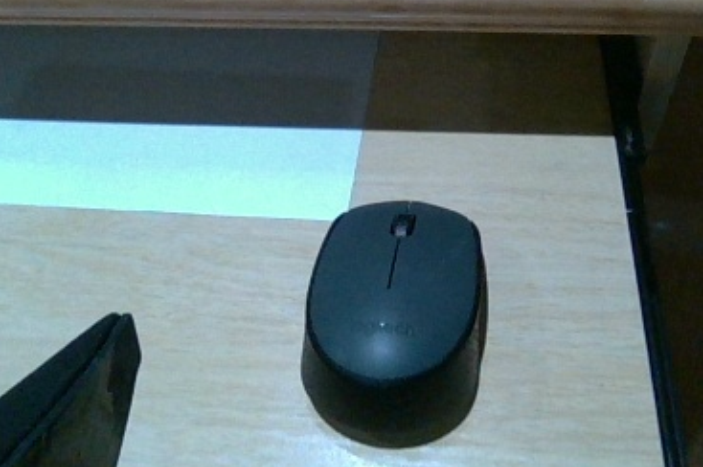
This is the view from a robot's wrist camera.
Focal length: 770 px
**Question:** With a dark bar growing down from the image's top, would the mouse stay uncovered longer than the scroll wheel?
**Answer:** Yes.

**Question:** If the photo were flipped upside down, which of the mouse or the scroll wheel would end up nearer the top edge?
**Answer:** The mouse.

